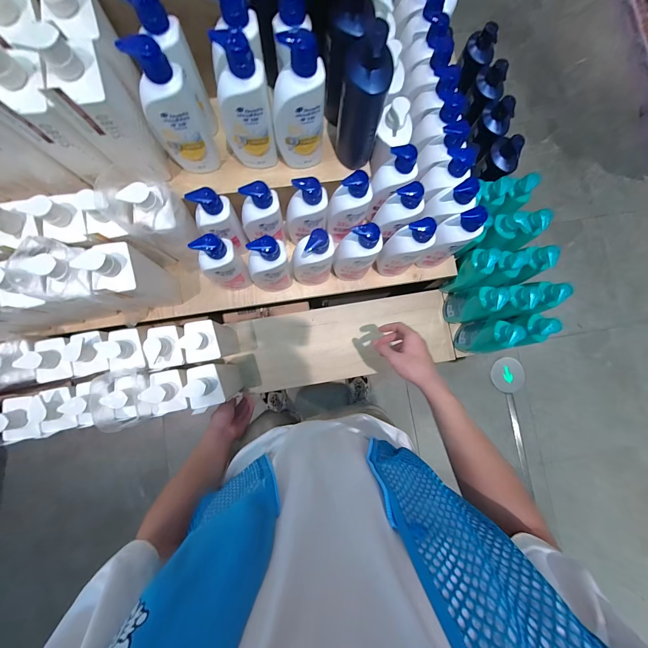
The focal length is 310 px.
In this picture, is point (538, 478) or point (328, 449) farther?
point (538, 478)

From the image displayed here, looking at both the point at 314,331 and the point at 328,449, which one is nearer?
the point at 328,449

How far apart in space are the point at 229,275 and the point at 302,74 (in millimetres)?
339

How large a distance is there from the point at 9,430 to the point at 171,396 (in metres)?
0.29

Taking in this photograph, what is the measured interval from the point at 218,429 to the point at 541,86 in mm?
2474

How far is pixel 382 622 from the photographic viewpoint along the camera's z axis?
0.624ft

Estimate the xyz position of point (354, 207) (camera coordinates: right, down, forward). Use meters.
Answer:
(0.057, -0.221, 0.581)

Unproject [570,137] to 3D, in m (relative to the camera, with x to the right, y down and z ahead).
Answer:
(1.392, -1.055, 1.743)

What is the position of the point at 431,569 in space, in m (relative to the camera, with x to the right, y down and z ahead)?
(0.078, 0.180, 0.225)

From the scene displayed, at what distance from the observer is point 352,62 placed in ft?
1.41

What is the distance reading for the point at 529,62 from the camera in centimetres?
178.6

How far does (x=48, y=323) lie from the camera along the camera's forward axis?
2.198ft

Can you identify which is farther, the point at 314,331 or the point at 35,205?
the point at 314,331

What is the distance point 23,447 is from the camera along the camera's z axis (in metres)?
1.41

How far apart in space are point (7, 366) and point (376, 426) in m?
0.70

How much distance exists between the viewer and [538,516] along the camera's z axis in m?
0.38

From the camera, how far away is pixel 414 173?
57.4cm

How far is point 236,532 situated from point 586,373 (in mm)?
2016

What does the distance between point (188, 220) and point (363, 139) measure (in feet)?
1.15

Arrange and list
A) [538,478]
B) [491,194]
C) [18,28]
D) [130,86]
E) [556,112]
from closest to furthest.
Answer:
[18,28], [130,86], [491,194], [538,478], [556,112]

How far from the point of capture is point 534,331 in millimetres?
661

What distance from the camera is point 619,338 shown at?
1600 mm

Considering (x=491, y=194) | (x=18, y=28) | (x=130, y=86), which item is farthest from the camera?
(x=491, y=194)
